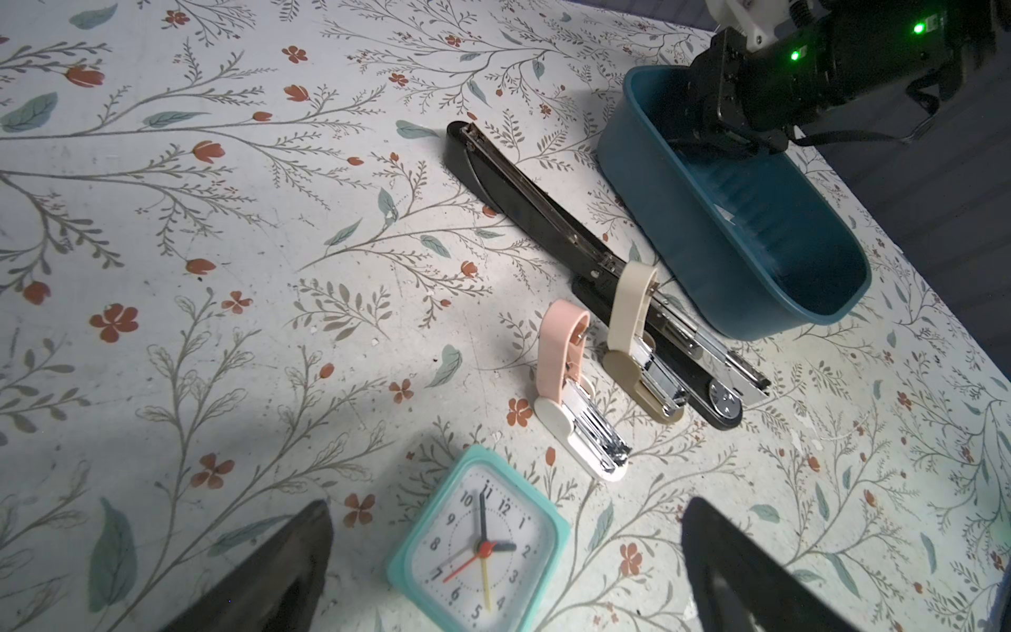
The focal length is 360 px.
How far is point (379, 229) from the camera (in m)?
0.23
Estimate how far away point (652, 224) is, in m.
0.30
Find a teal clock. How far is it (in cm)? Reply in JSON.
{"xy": [475, 560], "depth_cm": 15.2}
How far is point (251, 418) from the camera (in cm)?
16.4
